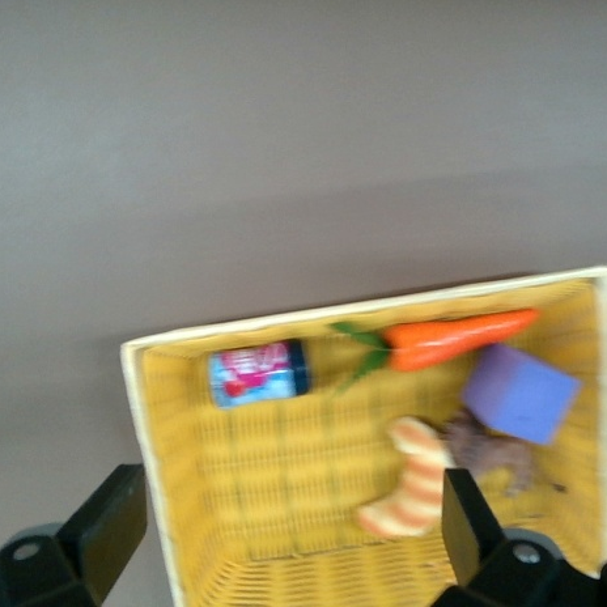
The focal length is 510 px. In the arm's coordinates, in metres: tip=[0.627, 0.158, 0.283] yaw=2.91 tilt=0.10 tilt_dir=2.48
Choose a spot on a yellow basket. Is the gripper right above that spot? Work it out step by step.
Yellow basket: at (258, 485)
Where the gripper would land: (287, 326)
Gap right in the image ≈ -0.031 m
Gap up in the image ≈ -0.165 m
Image right, in the arm's axes = (cos(yaw), sin(yaw)) = (cos(2.91), sin(2.91)) = (-0.973, 0.230)
Image up, in the arm's axes = (-sin(yaw), cos(yaw)) = (-0.230, -0.973)
Move = gap right * image right + gap up * image up = -0.031 * (-0.973, 0.230) + (-0.165) * (-0.230, -0.973) = (0.068, 0.153) m
New position = tip + move = (0.627, 0.158) + (0.068, 0.153) = (0.695, 0.311) m
Length of the move = sqrt(0.068^2 + 0.153^2) = 0.167 m
Lined up (within 0.02 m)? 0.167 >= 0.02, so no
